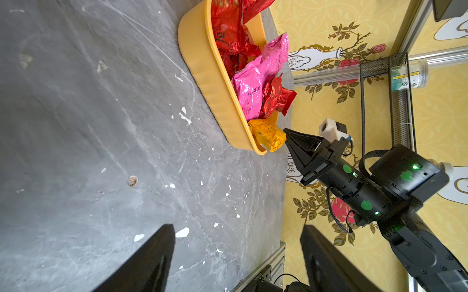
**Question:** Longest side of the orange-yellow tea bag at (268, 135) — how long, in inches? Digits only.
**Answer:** 2.6

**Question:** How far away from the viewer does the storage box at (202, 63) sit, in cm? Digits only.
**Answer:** 20.1

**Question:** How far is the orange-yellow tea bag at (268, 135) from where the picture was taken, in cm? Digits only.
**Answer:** 26.5

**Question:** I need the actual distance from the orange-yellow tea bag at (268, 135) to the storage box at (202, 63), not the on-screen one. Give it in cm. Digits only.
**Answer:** 14.0

